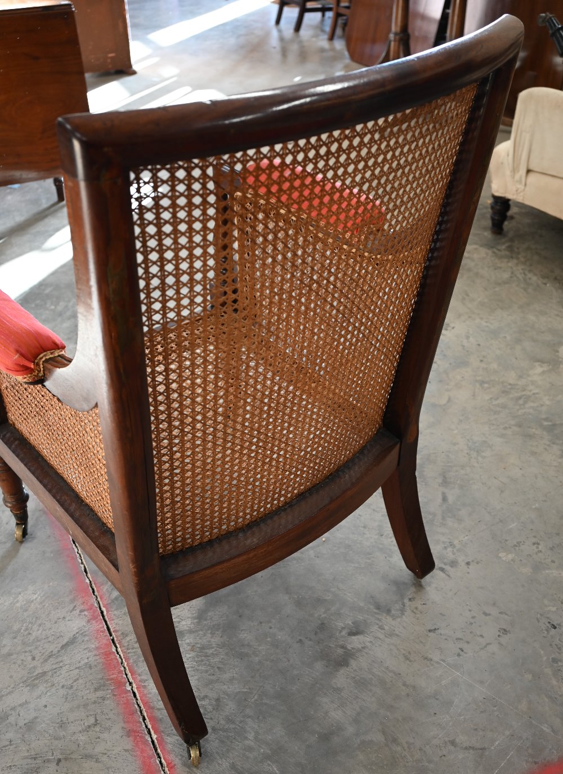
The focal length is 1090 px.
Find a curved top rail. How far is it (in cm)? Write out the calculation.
Pixel: (282, 109)
Endpoints: (62, 159), (514, 54)
Size in the image = sqrt((514 - 62)^2 + (159 - 54)^2) = 464 px
Physical size: about 55.3 cm
Depth = focal length * physical size / size in the image = 1090 * 55.3 / 464 = 129.9 cm
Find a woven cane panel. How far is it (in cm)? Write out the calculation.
Pixel: (282, 307)
Endpoints: (162, 551), (472, 87)
Size in the image = sqrt((472 - 162)^2 + (551 - 87)^2) = 558 px
Physical size: about 80.5 cm
Depth = focal length * physical size / size in the image = 1090 * 80.5 / 558 = 157.2 cm
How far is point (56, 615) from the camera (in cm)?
231.4
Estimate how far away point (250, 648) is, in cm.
224.3
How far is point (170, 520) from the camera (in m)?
1.726
